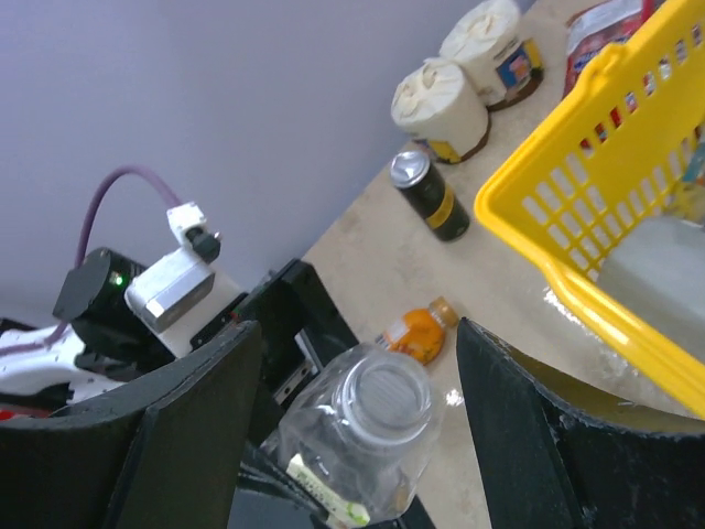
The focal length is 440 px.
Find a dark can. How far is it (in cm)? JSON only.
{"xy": [416, 179], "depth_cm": 52.1}
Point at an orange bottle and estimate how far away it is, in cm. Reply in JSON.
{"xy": [416, 335], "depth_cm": 54.7}
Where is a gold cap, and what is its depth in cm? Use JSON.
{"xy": [438, 305], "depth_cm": 56.0}
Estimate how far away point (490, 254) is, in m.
0.59
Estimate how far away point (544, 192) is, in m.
0.36
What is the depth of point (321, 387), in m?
0.24
